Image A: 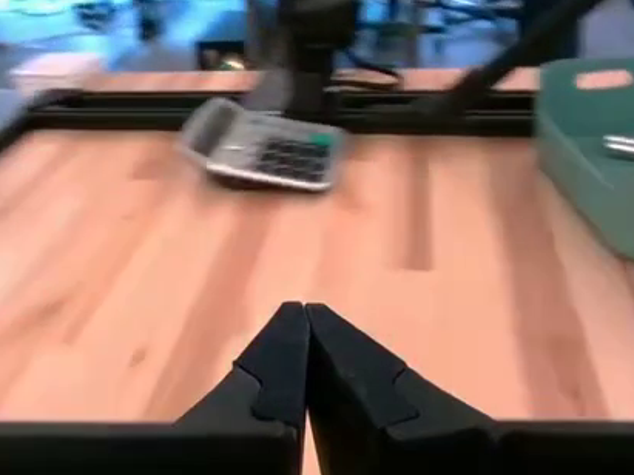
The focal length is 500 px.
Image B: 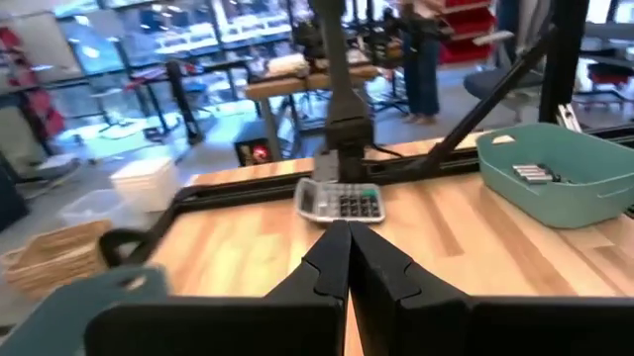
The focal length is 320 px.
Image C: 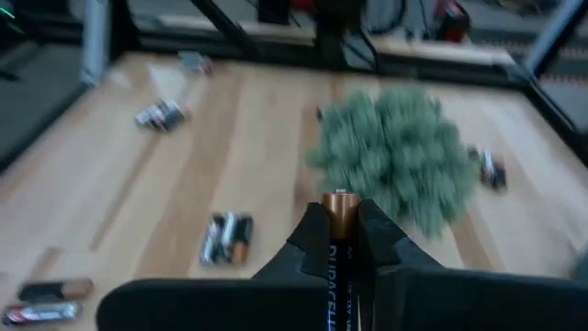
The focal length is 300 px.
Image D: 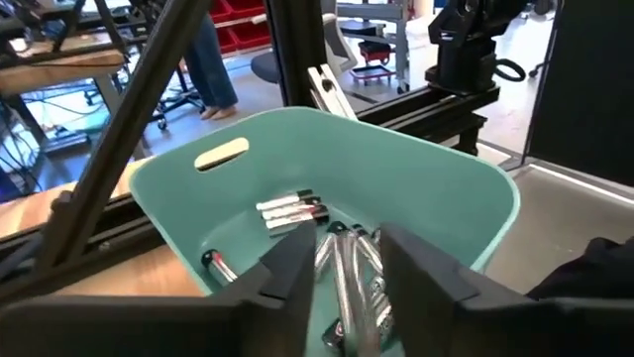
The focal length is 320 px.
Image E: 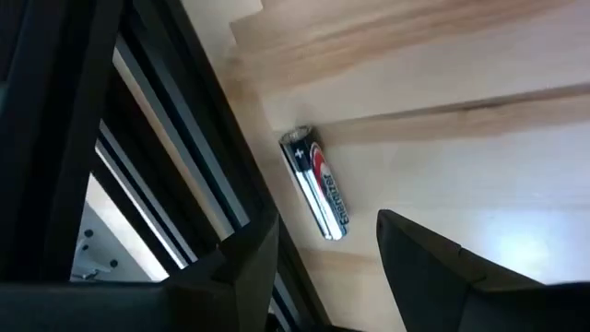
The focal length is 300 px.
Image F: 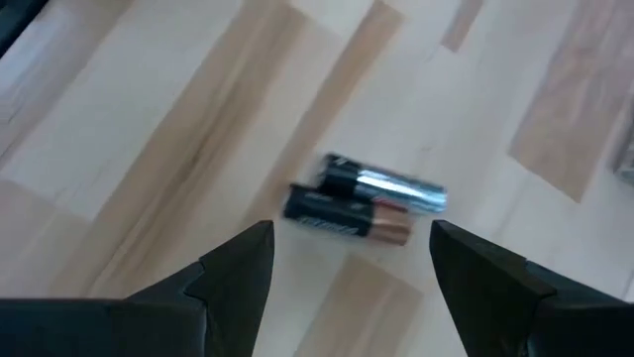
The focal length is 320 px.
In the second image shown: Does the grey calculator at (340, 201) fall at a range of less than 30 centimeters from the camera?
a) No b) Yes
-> a) No
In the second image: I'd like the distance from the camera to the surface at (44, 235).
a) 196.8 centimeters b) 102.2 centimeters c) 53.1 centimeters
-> a) 196.8 centimeters
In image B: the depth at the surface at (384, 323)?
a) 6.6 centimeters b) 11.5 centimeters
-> a) 6.6 centimeters
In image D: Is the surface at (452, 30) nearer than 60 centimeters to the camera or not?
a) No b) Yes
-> b) Yes
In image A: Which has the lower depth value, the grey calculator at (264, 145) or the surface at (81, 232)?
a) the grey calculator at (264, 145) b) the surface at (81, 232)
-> b) the surface at (81, 232)
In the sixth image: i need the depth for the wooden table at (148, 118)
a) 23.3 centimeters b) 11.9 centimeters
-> b) 11.9 centimeters
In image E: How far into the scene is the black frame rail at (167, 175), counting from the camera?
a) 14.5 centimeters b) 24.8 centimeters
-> a) 14.5 centimeters
